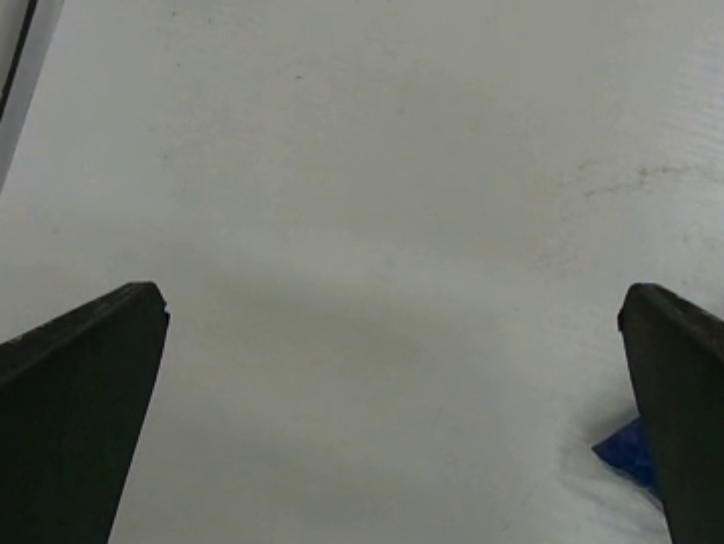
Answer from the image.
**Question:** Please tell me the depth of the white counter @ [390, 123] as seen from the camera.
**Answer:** 0.240 meters

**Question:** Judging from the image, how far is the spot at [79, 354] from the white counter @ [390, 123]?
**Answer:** 0.145 meters

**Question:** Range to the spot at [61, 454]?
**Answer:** 0.111 meters

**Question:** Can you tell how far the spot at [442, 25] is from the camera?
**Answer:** 0.235 meters

